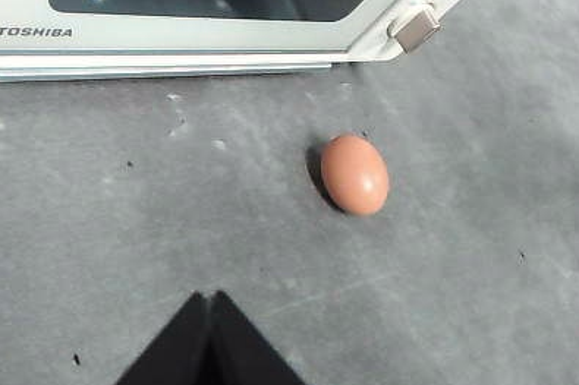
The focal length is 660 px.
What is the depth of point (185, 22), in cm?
39.7
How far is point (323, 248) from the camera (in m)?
0.45
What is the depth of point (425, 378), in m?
0.43
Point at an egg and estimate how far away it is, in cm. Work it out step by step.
Location: (353, 172)
Edge pixels: (321, 174), (387, 174)
Span in pixels = 387 − 321 = 66 px
Real span ≈ 4.7 cm
Distance = focal length × real span / span in pixels = 660 × 4.7 / 66 = 47.0 cm
